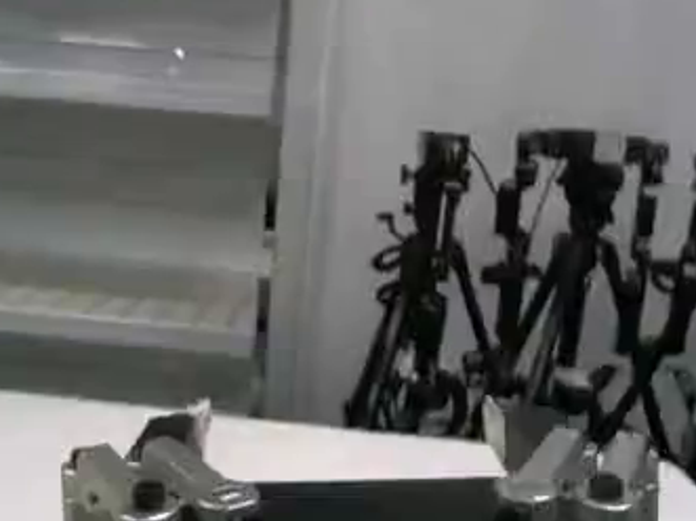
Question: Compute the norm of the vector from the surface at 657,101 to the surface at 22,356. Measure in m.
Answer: 1.45 meters.

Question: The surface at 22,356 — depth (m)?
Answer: 1.42 meters.

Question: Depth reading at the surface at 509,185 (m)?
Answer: 1.13 meters.

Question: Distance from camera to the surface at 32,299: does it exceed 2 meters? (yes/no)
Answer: No.

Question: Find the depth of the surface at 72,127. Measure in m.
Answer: 1.39 meters.

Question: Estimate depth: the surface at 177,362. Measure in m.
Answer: 1.42 meters.

